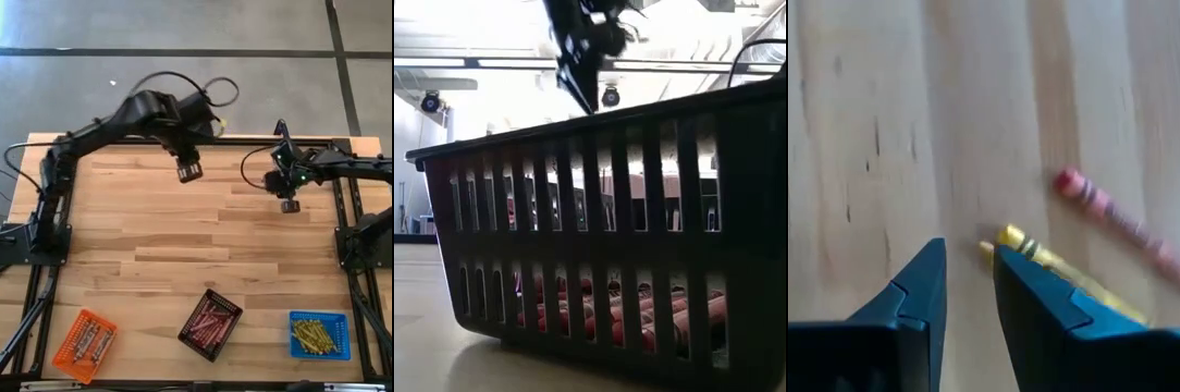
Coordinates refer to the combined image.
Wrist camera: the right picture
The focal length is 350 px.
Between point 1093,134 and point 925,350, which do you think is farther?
point 1093,134

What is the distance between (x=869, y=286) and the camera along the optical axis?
0.422 ft

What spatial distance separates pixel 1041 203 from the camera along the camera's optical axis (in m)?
0.147

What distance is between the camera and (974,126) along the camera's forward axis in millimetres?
142

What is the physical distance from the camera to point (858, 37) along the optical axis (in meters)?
0.131

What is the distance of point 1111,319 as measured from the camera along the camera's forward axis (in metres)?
0.066

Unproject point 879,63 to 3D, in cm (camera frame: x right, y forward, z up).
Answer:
(-4.1, 13.3, 5.1)

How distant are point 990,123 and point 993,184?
0.024 meters

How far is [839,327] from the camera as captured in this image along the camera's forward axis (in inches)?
1.39

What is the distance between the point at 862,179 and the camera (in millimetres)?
130

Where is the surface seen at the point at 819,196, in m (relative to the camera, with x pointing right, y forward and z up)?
(-0.061, 0.125, 0.000)

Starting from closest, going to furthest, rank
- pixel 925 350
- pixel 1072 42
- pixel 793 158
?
pixel 925 350 < pixel 793 158 < pixel 1072 42

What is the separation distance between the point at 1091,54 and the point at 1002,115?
48mm

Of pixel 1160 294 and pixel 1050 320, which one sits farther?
pixel 1160 294

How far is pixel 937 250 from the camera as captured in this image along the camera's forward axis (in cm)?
9.7

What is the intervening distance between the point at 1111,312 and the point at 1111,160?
0.099 m

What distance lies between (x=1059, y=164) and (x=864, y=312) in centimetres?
10.8
